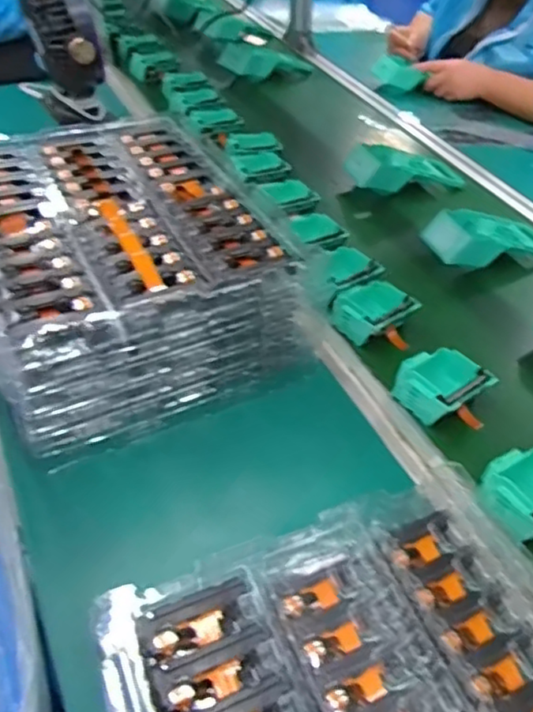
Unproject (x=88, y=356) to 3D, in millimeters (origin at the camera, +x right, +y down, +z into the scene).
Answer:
(-135, 1, 519)

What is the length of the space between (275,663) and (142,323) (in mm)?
278

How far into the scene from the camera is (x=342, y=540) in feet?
1.419

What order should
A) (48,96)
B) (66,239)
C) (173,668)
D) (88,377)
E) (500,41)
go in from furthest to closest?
(500,41) → (48,96) → (66,239) → (88,377) → (173,668)

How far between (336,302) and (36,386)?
33.1 centimetres

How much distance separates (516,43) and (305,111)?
1.567 ft

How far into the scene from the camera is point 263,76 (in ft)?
4.415

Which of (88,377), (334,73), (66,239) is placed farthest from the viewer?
(334,73)

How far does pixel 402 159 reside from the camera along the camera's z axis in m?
1.011

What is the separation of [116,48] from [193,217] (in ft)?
3.118

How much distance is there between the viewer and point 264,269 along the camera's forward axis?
54.8cm

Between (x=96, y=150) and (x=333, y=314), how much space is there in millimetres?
319

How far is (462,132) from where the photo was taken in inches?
46.42

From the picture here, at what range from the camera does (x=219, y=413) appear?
618mm

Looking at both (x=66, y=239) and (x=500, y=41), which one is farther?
(x=500, y=41)

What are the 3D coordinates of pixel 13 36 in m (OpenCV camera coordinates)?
(-0.485, -0.626, 1.353)

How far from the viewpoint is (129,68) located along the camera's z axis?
128.1 centimetres

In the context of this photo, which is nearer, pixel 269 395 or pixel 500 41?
pixel 269 395

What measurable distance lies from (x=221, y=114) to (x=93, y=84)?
0.219m

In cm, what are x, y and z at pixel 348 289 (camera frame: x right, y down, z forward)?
(9.7, -7.6, 71.9)

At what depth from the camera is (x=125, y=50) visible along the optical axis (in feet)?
4.501

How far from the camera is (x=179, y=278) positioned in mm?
545

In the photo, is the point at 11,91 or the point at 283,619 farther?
the point at 11,91
